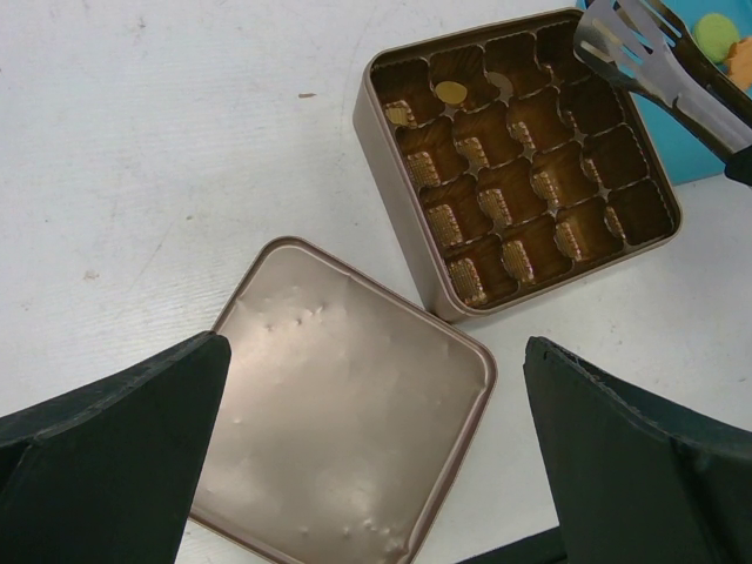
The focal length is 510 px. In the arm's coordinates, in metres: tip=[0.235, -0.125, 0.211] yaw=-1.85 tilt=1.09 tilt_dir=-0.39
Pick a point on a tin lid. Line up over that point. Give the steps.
Tin lid: at (357, 390)
Going straight down, the gripper lands at: (322, 370)
Error right in the image ≈ 0.024 m
Error up in the image ≈ -0.013 m
Image right, in the arm's axes = (cos(yaw), sin(yaw)) = (cos(-1.85), sin(-1.85)) = (-0.276, -0.961)
Image up, in the arm's axes = (-sin(yaw), cos(yaw)) = (0.961, -0.276)
Move = error right · image right + error up · image up = 0.024 · (-0.276, -0.961) + (-0.013) · (0.961, -0.276) = (-0.019, -0.019) m
New position = tip + move = (0.235, -0.125) + (-0.019, -0.019) = (0.216, -0.144) m
Distance to move = √((-0.019)² + (-0.019)²) = 0.027 m
Already lined up (within 0.02 m)? 0.027 ≥ 0.02, so no
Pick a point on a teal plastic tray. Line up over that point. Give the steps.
Teal plastic tray: at (689, 159)
Going straight down, the gripper lands at: (322, 370)
Error right in the image ≈ 0.303 m
Error up in the image ≈ 0.183 m
Image right, in the arm's axes = (cos(yaw), sin(yaw)) = (cos(-1.85), sin(-1.85)) = (-0.276, -0.961)
Image up, in the arm's axes = (-sin(yaw), cos(yaw)) = (0.961, -0.276)
Move = error right · image right + error up · image up = 0.303 · (-0.276, -0.961) + 0.183 · (0.961, -0.276) = (0.092, -0.342) m
New position = tip + move = (0.235, -0.125) + (0.092, -0.342) = (0.327, -0.467) m
Distance to move = √(0.092² + (-0.342)²) = 0.354 m
Already lined up (within 0.02 m)? 0.354 ≥ 0.02, so no
